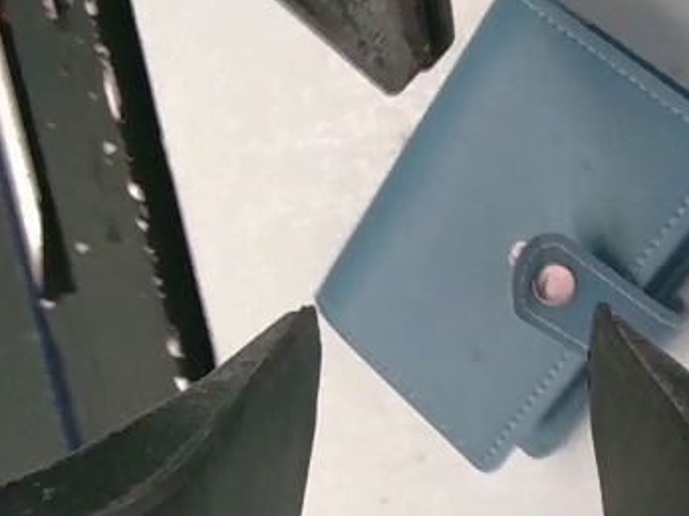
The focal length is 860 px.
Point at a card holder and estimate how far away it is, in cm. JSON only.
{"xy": [572, 183], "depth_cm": 20.6}
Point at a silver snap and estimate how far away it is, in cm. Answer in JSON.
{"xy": [554, 282], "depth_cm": 20.5}
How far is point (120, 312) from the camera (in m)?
0.30
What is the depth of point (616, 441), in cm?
12.3
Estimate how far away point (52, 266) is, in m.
0.30
